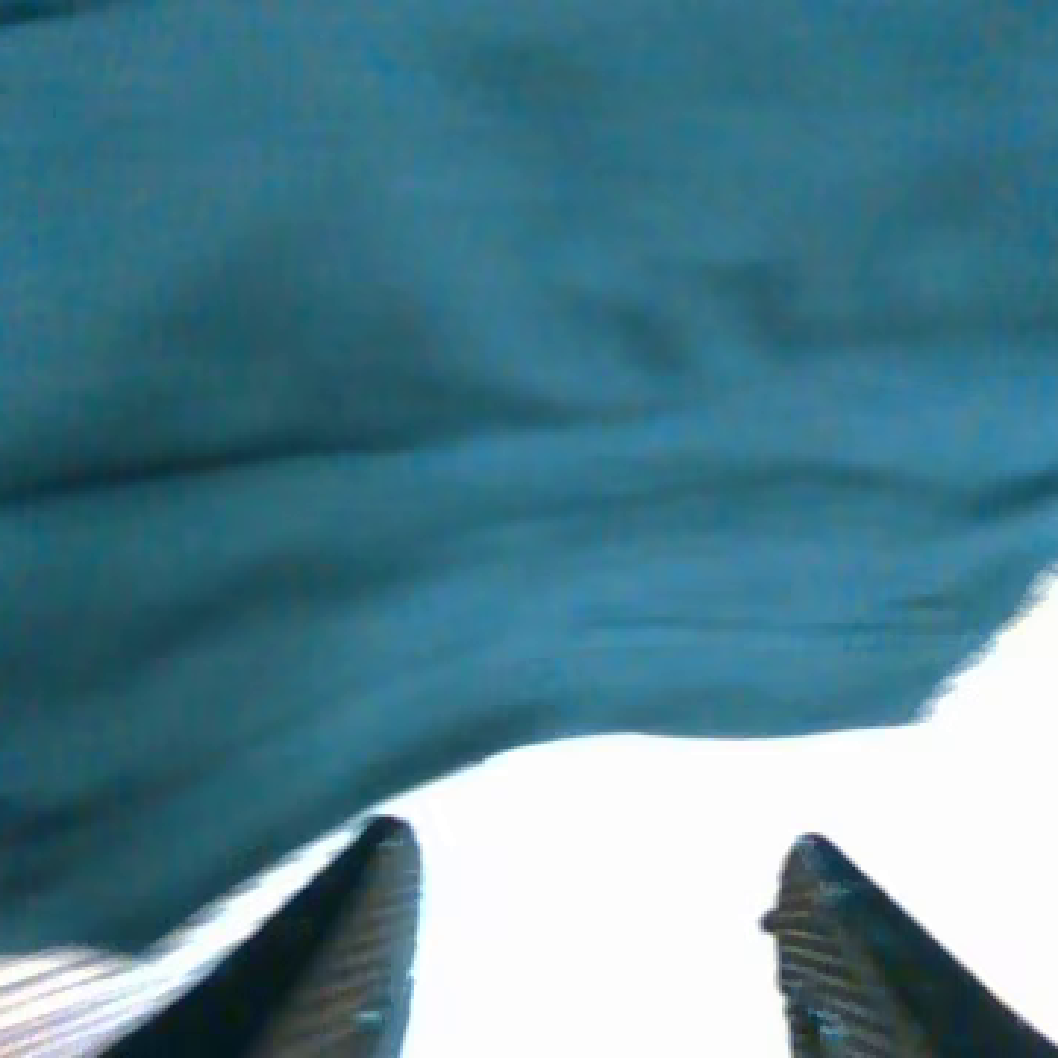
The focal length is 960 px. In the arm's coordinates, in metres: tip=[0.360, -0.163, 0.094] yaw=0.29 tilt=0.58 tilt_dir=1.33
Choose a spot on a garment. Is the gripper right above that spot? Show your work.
Garment: pixel (362, 392)
Going straight down, the gripper lands at: (437, 714)
Offset right in the picture ≈ -0.015 m
Offset up in the picture ≈ 0.064 m
Picture right, in the arm's axes = (cos(yaw), sin(yaw)) = (cos(0.29), sin(0.29)) = (0.958, 0.286)
Picture up, in the arm's axes = (-sin(yaw), cos(yaw)) = (-0.286, 0.958)
Move = offset right · picture right + offset up · picture up = -0.015 · (0.958, 0.286) + 0.064 · (-0.286, 0.958) = (-0.033, 0.057) m
Goal = tip + move = (0.360, -0.163) + (-0.033, 0.057) = (0.327, -0.106) m
Length of the move = √((-0.033)² + 0.057²) = 0.066 m
Lined up (within 0.02 m)? 0.066 ≥ 0.02, so no
